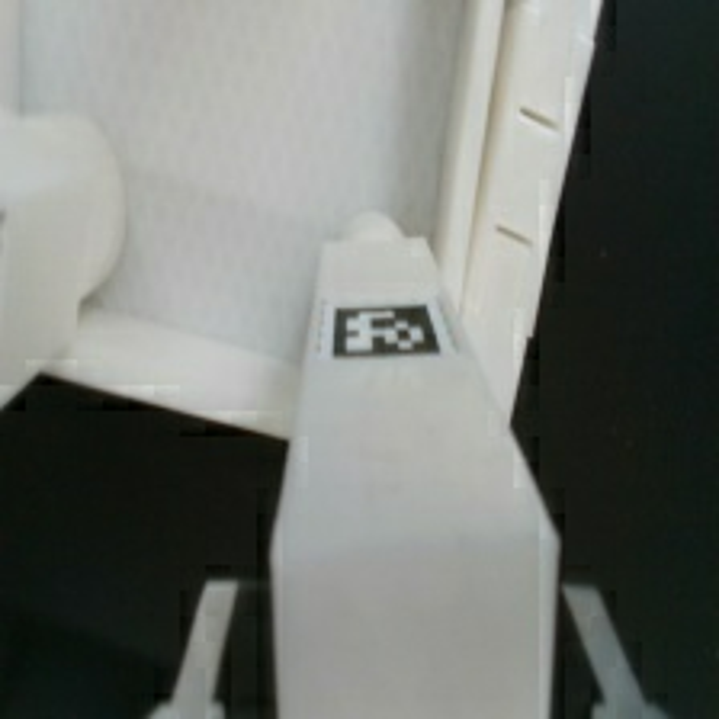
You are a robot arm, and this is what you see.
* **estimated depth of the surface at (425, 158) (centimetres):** 17
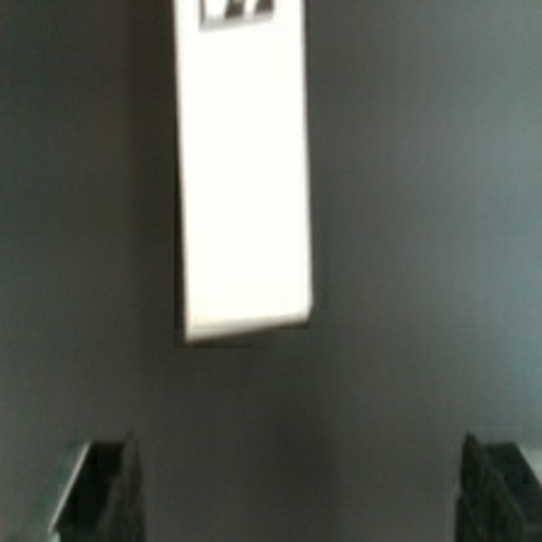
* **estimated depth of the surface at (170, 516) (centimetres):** 14
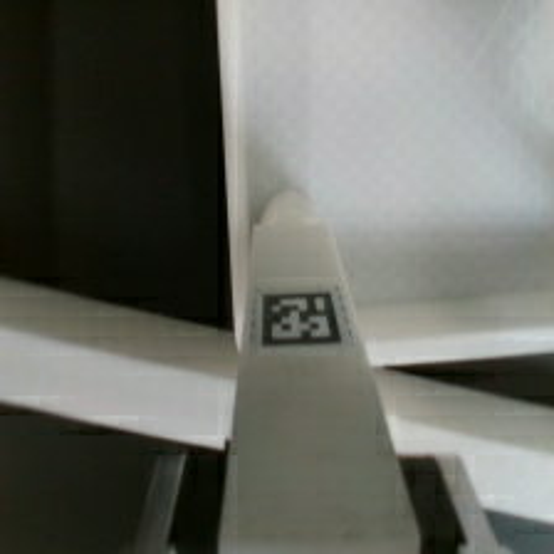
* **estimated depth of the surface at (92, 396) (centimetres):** 18
